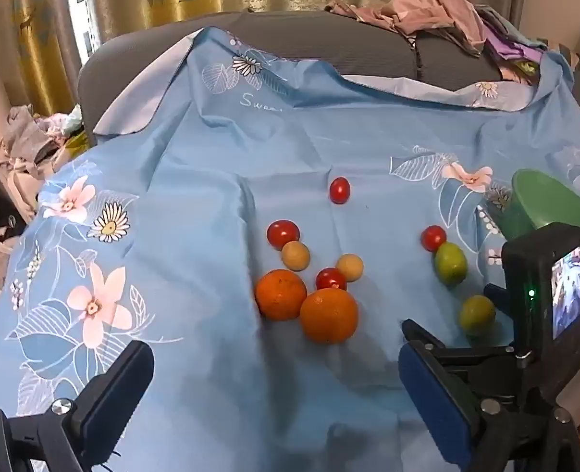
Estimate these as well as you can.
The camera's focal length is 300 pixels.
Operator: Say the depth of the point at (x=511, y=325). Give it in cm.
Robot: about 21.3cm
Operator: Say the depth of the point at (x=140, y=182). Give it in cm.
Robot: about 36.0cm
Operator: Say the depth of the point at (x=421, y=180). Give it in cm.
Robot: about 36.4cm
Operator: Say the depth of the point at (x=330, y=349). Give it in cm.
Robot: about 22.1cm
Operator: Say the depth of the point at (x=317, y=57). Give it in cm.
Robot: about 52.5cm
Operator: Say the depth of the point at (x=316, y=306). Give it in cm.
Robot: about 20.7cm
